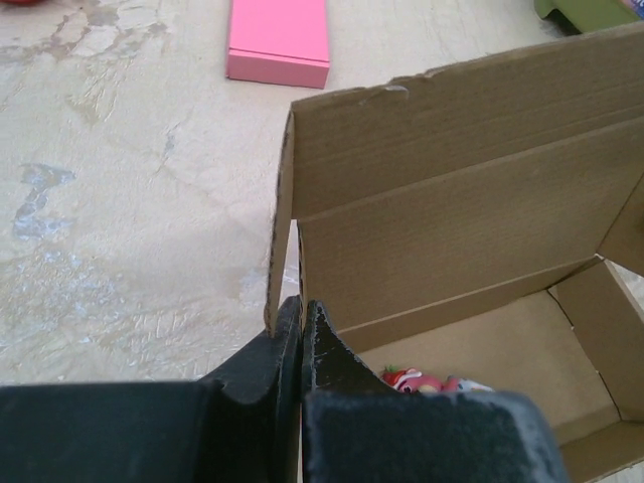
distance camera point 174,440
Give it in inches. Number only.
1.2
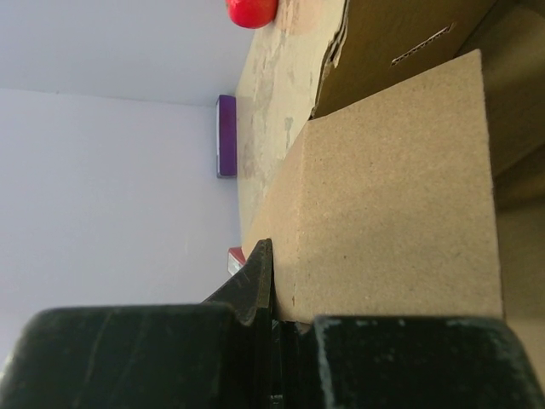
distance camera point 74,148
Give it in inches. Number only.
28.2
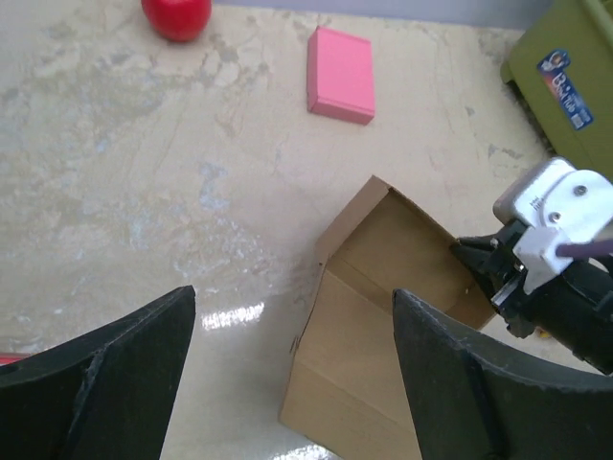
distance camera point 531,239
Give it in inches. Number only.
7.8
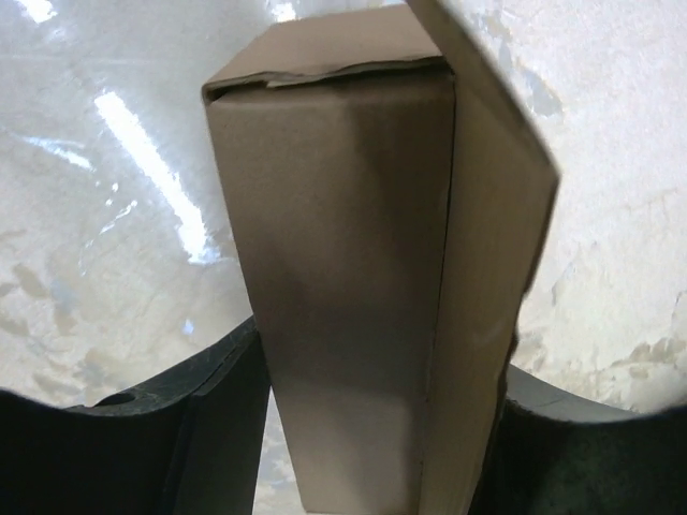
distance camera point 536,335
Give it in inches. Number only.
11.7
